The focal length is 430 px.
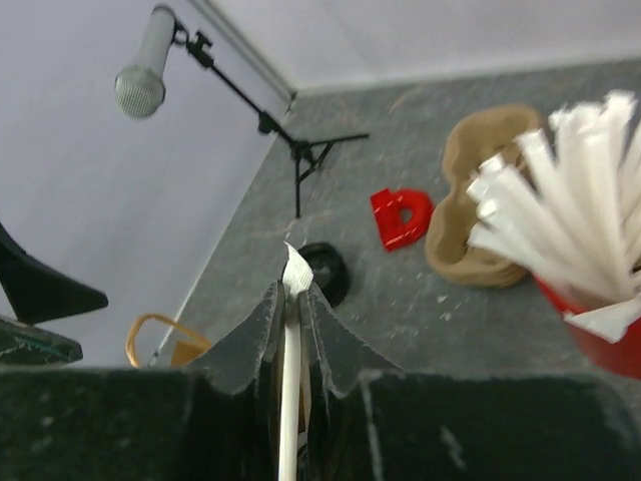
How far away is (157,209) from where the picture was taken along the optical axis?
0.86 metres

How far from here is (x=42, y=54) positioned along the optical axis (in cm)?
67.5

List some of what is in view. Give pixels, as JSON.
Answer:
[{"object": "straw", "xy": [289, 370]}]

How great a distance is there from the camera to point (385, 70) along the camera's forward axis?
2.611 ft

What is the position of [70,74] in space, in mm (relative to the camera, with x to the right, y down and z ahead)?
(-423, -281, 707)

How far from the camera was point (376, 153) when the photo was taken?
2.374 ft

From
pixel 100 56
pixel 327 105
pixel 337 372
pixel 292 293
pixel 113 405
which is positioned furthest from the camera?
pixel 327 105

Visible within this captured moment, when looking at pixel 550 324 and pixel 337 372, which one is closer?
pixel 337 372

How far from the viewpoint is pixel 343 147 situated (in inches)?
30.88

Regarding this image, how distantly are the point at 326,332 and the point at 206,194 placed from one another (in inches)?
34.46

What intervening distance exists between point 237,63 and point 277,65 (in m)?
0.09

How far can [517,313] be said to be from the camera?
18.64 inches

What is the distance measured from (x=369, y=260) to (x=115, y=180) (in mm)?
502

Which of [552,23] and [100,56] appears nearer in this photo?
[552,23]

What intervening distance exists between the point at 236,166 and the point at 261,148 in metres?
0.07

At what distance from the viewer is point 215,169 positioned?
36.71 inches

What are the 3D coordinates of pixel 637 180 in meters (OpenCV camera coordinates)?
(0.205, -0.039, 0.290)

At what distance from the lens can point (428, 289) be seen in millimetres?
550
